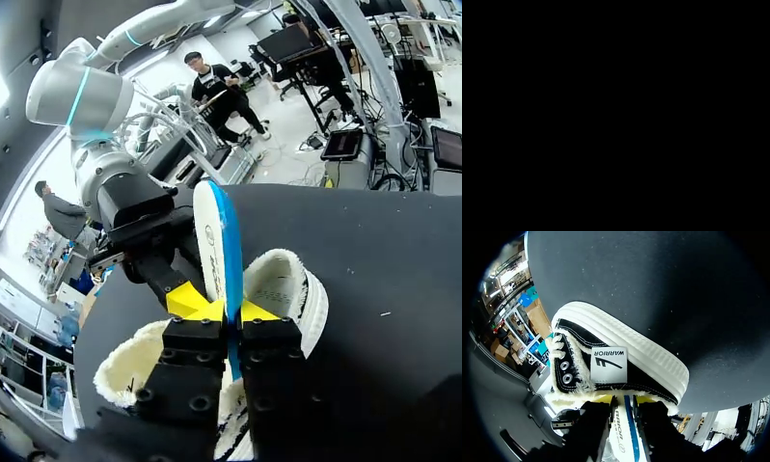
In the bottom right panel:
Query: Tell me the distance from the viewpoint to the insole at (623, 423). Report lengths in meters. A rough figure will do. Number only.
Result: 0.09
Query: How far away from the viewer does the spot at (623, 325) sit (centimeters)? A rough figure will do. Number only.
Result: 11
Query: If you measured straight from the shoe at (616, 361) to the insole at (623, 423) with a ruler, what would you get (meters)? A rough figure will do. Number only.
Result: 0.07
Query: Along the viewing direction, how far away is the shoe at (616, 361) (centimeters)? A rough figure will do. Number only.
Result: 9
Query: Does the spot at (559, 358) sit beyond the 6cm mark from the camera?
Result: Yes
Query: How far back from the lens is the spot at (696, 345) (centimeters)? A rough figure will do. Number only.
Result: 7
